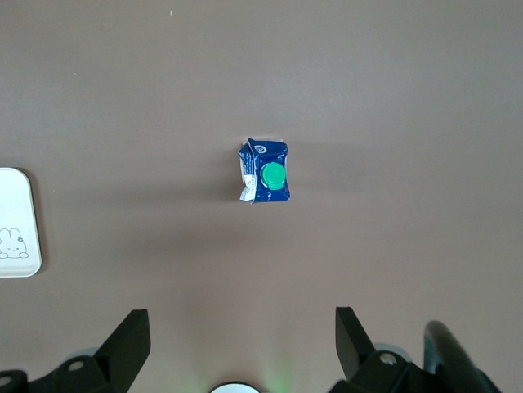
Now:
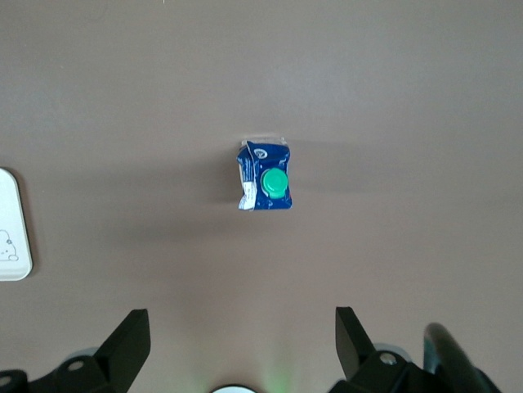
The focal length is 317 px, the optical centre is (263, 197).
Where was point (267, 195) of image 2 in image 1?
[266, 187]
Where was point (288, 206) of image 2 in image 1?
[286, 198]
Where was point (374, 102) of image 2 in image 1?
[367, 106]
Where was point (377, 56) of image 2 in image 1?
[369, 63]
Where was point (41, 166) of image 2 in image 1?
[52, 167]
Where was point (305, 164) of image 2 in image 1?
[303, 165]
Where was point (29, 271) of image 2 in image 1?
[38, 268]
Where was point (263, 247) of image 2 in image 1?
[263, 245]
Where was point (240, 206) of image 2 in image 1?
[241, 198]
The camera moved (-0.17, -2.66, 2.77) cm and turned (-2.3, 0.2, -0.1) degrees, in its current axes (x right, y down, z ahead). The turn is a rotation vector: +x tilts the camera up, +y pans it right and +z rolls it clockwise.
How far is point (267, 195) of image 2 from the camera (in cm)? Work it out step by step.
Same point in image 1: (266, 187)
Lens distortion: small
With the camera's turn undone = (266, 187) rotated by (2.3, -0.2, 0.1) degrees = (265, 174)
Parallax in y = 174 − 195 = -21 px
Pixels from centre = 174 − 197 = -23 px
Depth = (focal length × move down − pixels from centre × move ahead) ÷ parallax = (317 × (-2.66) − (-23) × 2.77) ÷ (-21) = (-843.22 − (-63.71)) ÷ (-21) = -779.51 ÷ (-21) = 37.1 cm
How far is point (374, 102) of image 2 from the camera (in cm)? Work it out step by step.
Same point in image 1: (367, 106)
Lens distortion: small
With the camera's turn undone = (367, 106) rotated by (2.3, -0.2, 0.1) degrees = (367, 92)
Parallax in y = 92 − 102 = -10 px
Pixels from centre = 92 − 197 = -105 px
Depth = (focal length × move down − pixels from centre × move ahead) ÷ parallax = (317 × (-2.66) − (-105) × 2.77) ÷ (-10) = (-843.22 − (-290.85)) ÷ (-10) = -552.37 ÷ (-10) = 55.2 cm
